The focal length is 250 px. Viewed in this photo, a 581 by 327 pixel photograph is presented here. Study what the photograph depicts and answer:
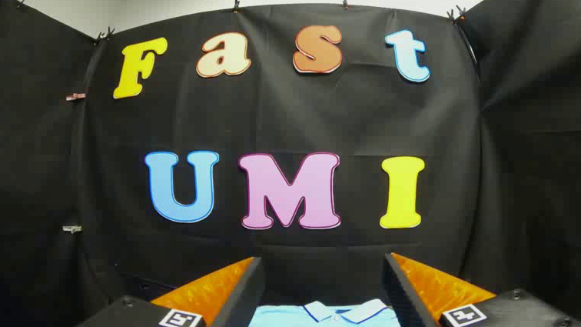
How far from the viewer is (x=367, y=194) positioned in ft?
2.78

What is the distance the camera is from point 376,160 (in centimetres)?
85.2

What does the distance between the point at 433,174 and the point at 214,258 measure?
940mm

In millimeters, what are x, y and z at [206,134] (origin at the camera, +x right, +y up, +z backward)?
(-328, 123, -913)

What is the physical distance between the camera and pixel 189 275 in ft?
2.96

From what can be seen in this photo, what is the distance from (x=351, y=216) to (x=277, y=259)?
1.095 feet

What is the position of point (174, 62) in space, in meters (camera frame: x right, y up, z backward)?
(-0.547, 0.502, -0.943)

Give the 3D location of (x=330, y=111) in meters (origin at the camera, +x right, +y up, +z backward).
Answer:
(0.145, 0.215, -0.879)

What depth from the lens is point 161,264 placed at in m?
0.92

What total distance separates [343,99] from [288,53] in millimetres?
317

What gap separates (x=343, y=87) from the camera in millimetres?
879

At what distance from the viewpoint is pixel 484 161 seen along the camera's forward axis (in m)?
0.78

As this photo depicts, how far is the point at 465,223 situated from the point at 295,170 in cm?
73.5

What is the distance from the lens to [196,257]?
2.958ft

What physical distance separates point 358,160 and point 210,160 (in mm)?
545

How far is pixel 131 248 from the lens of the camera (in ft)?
3.07

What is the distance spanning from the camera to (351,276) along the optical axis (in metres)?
0.83

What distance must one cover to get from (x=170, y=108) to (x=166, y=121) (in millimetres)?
68
